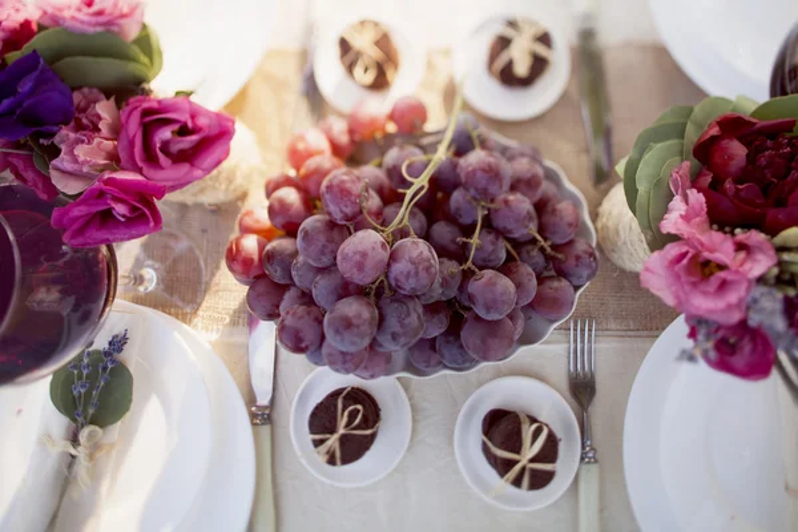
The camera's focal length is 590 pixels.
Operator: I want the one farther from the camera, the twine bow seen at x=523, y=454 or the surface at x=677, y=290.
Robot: the twine bow seen at x=523, y=454
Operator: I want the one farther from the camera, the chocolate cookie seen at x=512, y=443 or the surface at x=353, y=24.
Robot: the surface at x=353, y=24
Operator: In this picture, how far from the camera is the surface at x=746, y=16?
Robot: around 45 cm
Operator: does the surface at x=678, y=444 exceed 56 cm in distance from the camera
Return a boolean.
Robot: false
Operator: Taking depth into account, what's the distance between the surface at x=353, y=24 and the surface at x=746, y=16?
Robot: around 31 cm
